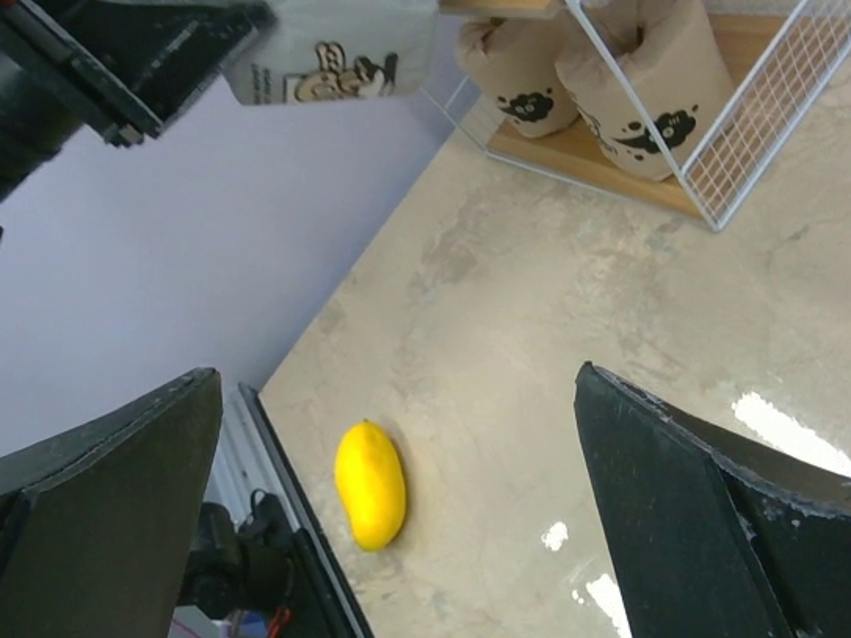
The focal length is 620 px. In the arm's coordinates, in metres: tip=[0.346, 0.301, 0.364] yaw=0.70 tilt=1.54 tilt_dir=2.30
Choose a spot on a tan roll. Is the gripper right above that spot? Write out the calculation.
Tan roll: pixel (659, 27)
Going straight down, the gripper lands at: (781, 603)
Offset right in the image ≈ 0.076 m, ignoring height (the point only appears left of the landing spot because of the viewpoint)
Offset up in the image ≈ 0.349 m
Image right, in the arm's axes = (cos(yaw), sin(yaw)) = (cos(0.70), sin(0.70)) = (0.765, 0.644)
Image up, in the arm's axes = (-sin(yaw), cos(yaw)) = (-0.644, 0.765)
Move = offset right · image right + offset up · image up = 0.076 · (0.765, 0.644) + 0.349 · (-0.644, 0.765) = (-0.167, 0.316) m
Goal = tip + move = (0.346, 0.301) + (-0.167, 0.316) = (0.179, 0.617) m
Distance to move = √((-0.167)² + 0.316²) = 0.357 m
Lined up (within 0.02 m)? 0.357 ≥ 0.02, so no
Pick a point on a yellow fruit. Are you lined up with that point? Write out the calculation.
Yellow fruit: pixel (369, 471)
Going straight down, the gripper lands at: (781, 603)
Offset right in the image ≈ -0.287 m
Offset up in the image ≈ 0.141 m
Image right, in the arm's axes = (cos(yaw), sin(yaw)) = (cos(0.70), sin(0.70)) = (0.765, 0.644)
Image up, in the arm's axes = (-sin(yaw), cos(yaw)) = (-0.644, 0.765)
Move = offset right · image right + offset up · image up = -0.287 · (0.765, 0.644) + 0.141 · (-0.644, 0.765) = (-0.310, -0.077) m
Goal = tip + move = (0.346, 0.301) + (-0.310, -0.077) = (0.036, 0.224) m
Distance to move = √((-0.310)² + (-0.077)²) = 0.319 m
Lined up (within 0.02 m)? 0.319 ≥ 0.02, so no
